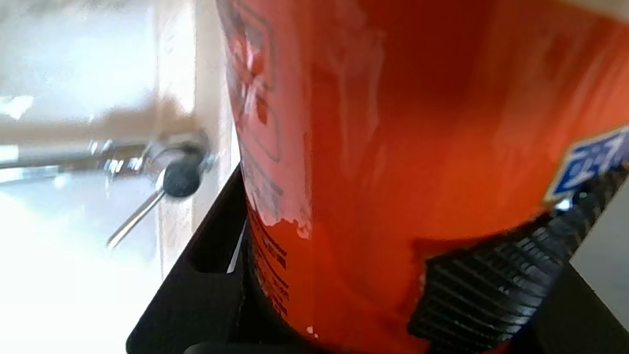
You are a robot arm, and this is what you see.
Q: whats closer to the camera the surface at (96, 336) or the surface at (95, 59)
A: surface at (95, 59)
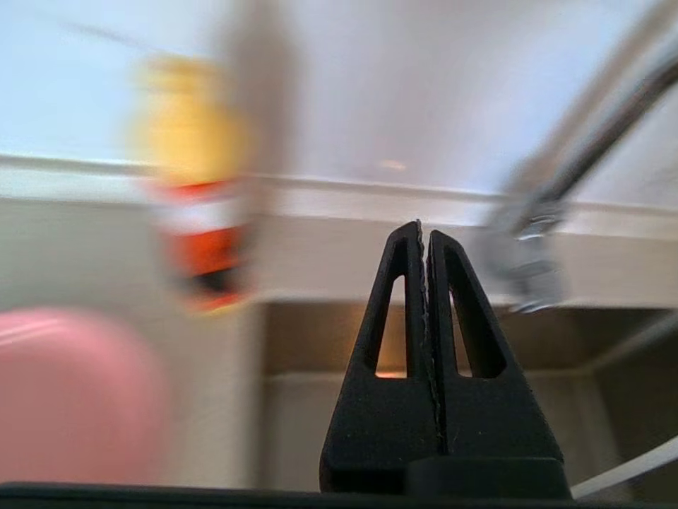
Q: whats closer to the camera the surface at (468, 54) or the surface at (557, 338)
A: surface at (468, 54)
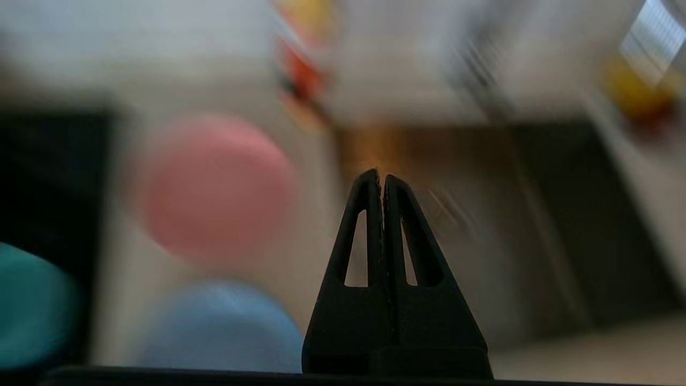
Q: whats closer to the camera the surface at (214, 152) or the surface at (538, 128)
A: surface at (214, 152)
